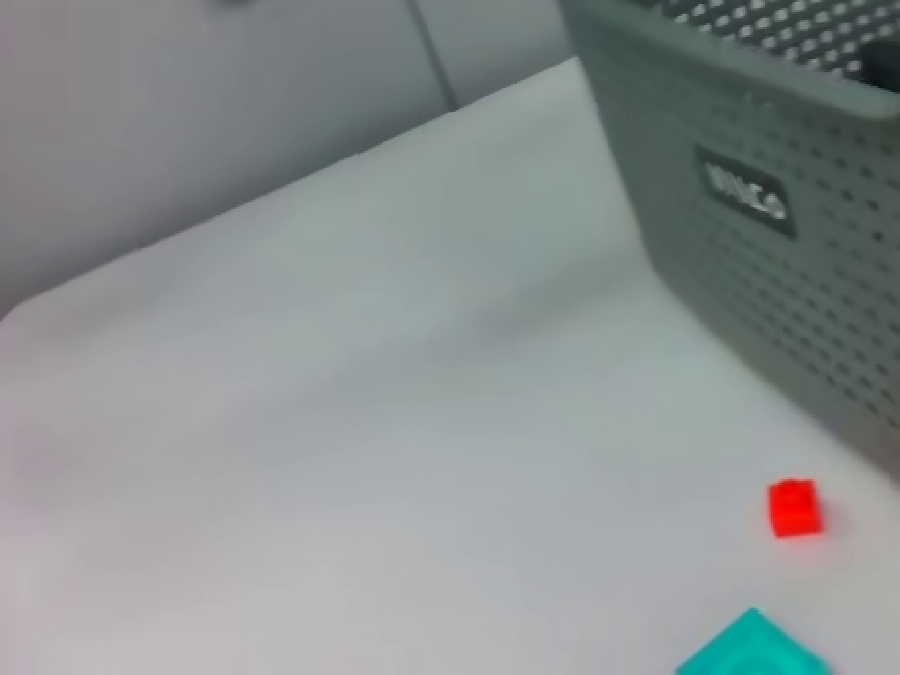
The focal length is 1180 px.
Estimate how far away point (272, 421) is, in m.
0.542
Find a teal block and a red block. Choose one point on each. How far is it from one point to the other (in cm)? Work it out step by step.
Teal block: pixel (769, 640), depth: about 34.5 cm
Red block: pixel (791, 499), depth: about 38.9 cm
Gap in the image plane: about 3.4 cm
Depth gap = 38.9 - 34.5 = 4.4 cm
Straight-line distance = sqrt(gap in the image plane^2 + depth gap^2) = sqrt(3.4^2 + 4.4^2) = 5.6 cm
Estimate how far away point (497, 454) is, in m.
0.470
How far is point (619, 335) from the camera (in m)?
0.513
